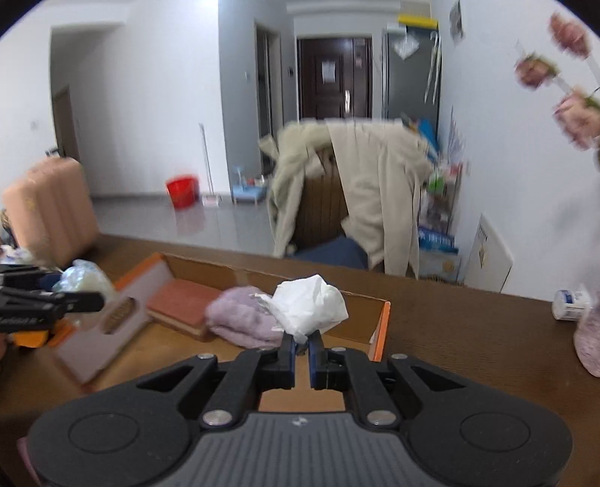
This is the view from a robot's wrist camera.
Is the point at (309,304) in front of point (407,171), as seen from the camera? Return a boolean.
Answer:
True
Estimate depth: point (297,69). Measure in metres. Just the number.
Answer:
3.59
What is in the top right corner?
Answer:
Pink flowers are in the top right corner.
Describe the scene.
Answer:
A black two-fingered gripper holds a crumpled white item above an open cardboard box on a brown table. The box contains a reddish-brown block-shaped item and a bundle of light purple fabric. Behind the table are a chair draped with a cream garment, a red bucket on the floor and a dark door.
Guess how far point (124,171) is from the lens. Measure in metres. Just the number.
Answer:
2.93
Is it the case that point (114,217) is closer to the camera than point (469,88)? Return a boolean.
Answer:
False
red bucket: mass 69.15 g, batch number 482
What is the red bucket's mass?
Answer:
The red bucket's mass is 69.15 g.
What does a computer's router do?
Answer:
A router directs data between networks, such as a home network and the internet.
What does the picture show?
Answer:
A robot gripper is holding something white and crumpled over an open box on a table in a home-like room.
